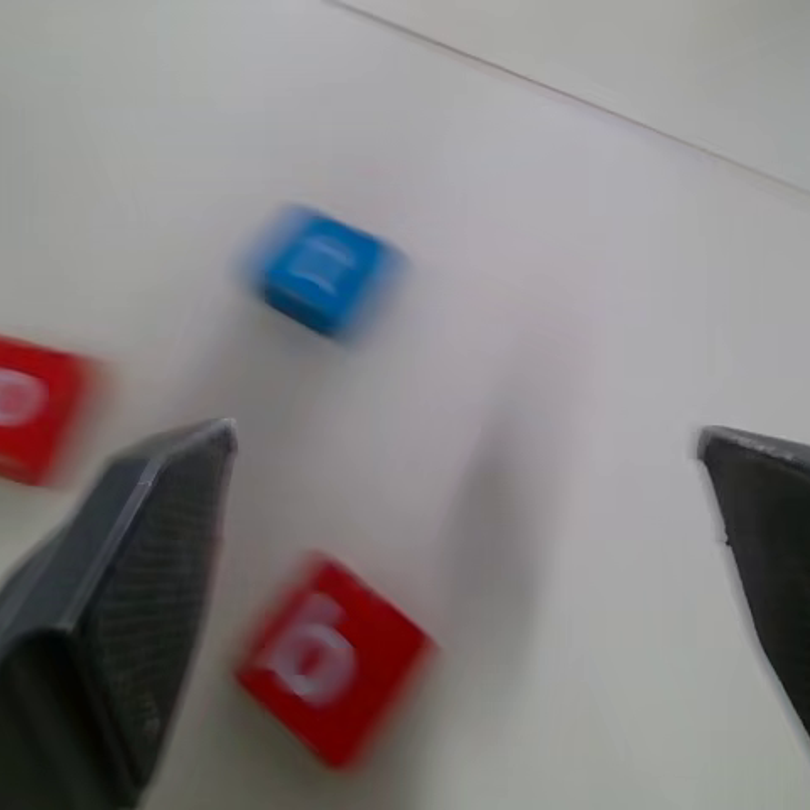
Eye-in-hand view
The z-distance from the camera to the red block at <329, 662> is 5.1 inches.
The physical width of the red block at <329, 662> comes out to 1.1 inches.
